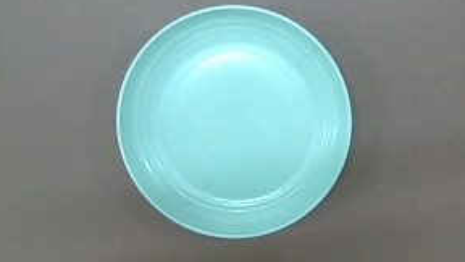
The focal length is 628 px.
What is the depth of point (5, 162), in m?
0.55
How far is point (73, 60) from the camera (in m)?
0.54
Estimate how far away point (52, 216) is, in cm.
56.0
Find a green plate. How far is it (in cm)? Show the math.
Pixel: (235, 122)
Edges: (116, 122), (352, 122)
Size in the image = 352 − 116 = 236 px
Physical size ≈ 19.9 cm
Distance from the camera = focal length × physical size / size in the image = 628 × 19.9 / 236 = 53.0 cm
